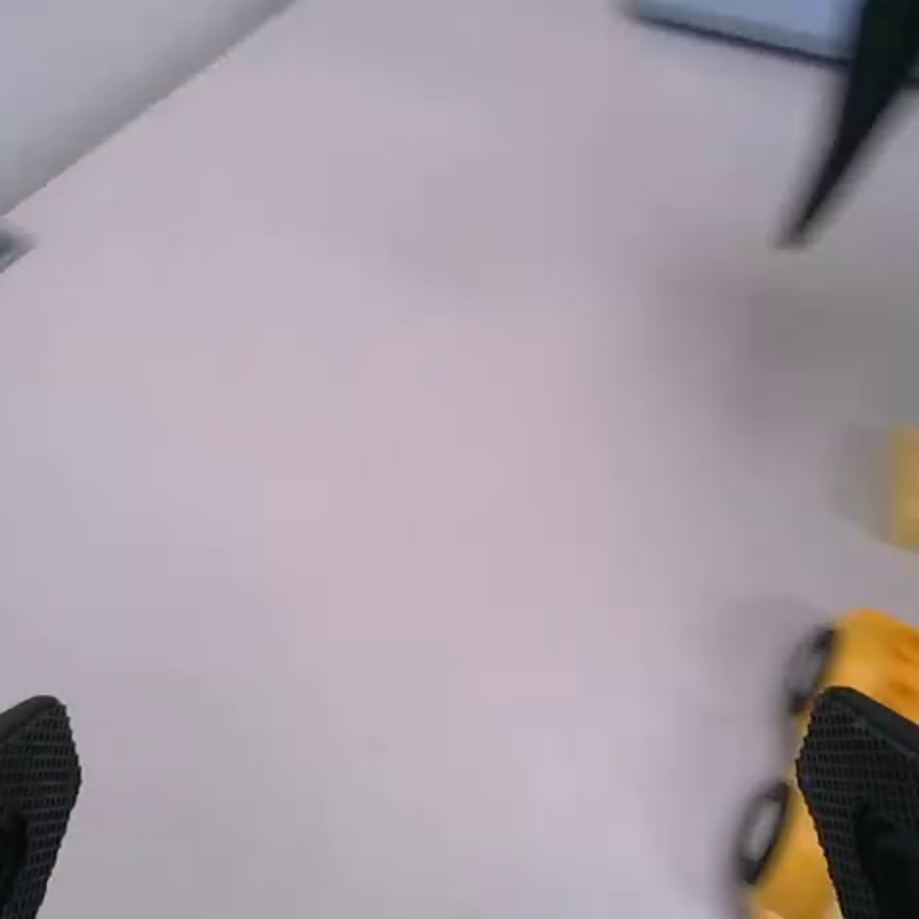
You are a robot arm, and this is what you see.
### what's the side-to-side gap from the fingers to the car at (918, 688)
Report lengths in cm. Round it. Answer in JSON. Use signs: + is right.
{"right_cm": 13}

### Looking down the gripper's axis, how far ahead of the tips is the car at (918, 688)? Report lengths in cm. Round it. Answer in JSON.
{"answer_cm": 9}

